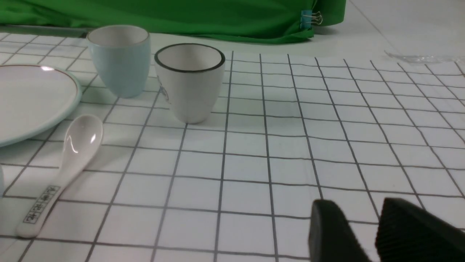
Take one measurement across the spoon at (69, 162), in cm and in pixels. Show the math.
Actual size ≈ 12.9 cm
Edges: (31, 237), (94, 116)
Size in the image = sqrt((94 - 31)^2 + (237 - 116)^2) = 136 px
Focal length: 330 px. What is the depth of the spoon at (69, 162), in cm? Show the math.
Depth = focal length * actual size / size in the image = 330 * 12.9 / 136 = 31.3 cm
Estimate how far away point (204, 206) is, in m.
0.295
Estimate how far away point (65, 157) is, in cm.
32.5
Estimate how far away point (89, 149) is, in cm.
33.0
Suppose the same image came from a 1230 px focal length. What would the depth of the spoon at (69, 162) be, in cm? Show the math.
Depth = focal length * actual size / size in the image = 1230 * 12.9 / 136 = 116.7 cm
